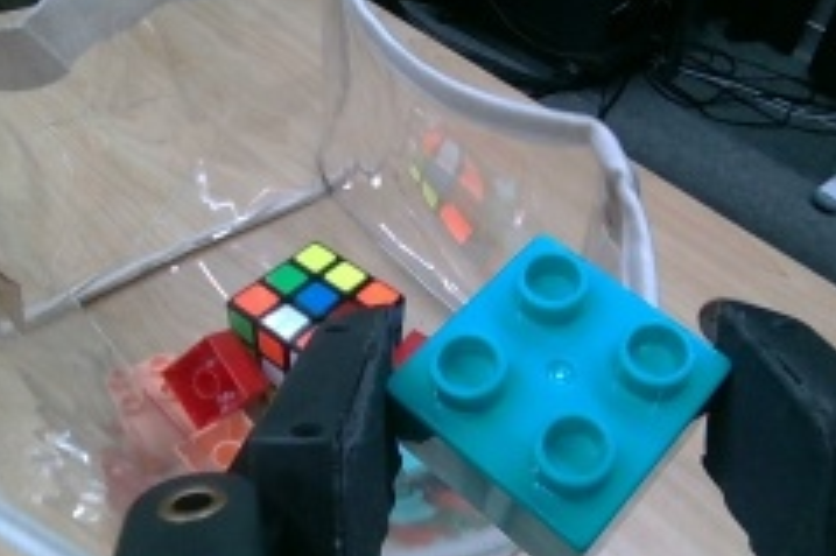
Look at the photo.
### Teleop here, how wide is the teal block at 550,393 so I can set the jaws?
about 3.0 cm

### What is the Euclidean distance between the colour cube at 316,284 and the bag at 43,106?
about 12.5 cm

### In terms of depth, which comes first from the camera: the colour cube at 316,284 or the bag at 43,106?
the bag

